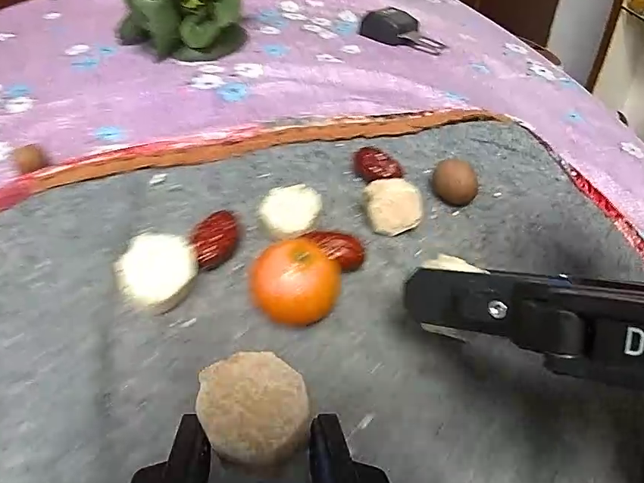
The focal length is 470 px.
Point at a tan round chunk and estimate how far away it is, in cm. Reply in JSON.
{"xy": [253, 412], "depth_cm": 10.5}
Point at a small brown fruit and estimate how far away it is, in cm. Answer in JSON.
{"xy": [27, 159], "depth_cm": 23.9}
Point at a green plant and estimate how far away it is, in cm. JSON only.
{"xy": [187, 14], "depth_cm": 34.9}
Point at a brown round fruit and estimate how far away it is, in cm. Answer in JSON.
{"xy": [455, 181], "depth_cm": 21.8}
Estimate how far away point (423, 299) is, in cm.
15.2
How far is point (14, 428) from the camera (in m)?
0.153
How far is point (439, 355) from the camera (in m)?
0.176
